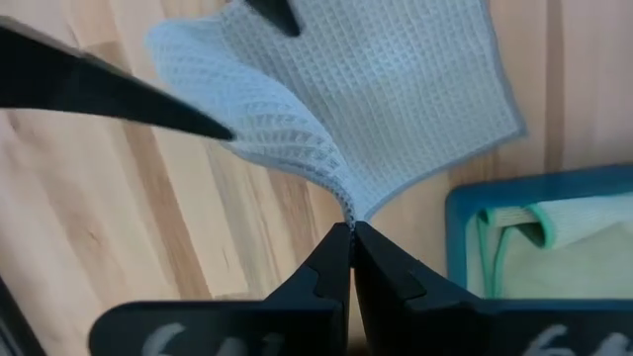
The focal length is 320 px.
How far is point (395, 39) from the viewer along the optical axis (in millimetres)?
264

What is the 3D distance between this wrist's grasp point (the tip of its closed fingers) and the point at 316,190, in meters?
0.202

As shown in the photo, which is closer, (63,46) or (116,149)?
(63,46)

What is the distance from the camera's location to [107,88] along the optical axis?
86mm

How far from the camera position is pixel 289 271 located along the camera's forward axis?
1.115 feet

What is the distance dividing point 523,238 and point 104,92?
12.33 inches

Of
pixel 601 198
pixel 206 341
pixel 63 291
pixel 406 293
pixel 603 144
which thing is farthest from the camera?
pixel 63 291

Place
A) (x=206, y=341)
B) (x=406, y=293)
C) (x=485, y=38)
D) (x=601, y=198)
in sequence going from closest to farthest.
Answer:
(x=206, y=341) → (x=406, y=293) → (x=601, y=198) → (x=485, y=38)

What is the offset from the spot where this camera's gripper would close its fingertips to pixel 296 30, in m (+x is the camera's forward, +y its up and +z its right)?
(0.014, 0.078, -0.019)

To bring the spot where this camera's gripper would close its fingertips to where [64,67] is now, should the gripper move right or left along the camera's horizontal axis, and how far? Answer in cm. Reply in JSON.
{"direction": "left", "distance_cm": 7.2}

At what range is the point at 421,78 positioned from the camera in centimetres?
27.4

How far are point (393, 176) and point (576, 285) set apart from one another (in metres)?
0.188

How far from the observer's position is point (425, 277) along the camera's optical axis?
0.067 m

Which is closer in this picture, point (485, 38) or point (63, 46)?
point (63, 46)

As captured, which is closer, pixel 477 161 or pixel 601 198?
pixel 601 198

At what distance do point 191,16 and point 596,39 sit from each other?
1.102ft

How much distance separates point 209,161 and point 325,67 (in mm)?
139

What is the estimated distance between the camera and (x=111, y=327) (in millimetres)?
36

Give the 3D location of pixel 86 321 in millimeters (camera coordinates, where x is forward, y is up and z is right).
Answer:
(369, -164, -271)

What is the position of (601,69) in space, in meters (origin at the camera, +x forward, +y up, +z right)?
(0.268, 0.095, 0.239)

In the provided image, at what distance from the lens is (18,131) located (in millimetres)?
300

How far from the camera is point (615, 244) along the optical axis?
26.7cm

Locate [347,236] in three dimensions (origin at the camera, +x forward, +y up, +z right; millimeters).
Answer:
(92, -16, 8)

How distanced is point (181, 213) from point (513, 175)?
325mm

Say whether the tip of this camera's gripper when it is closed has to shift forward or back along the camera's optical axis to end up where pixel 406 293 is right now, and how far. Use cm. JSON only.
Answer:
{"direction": "back", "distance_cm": 4.9}

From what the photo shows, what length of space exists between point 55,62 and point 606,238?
0.368 meters

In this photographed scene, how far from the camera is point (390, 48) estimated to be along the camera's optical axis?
0.874ft
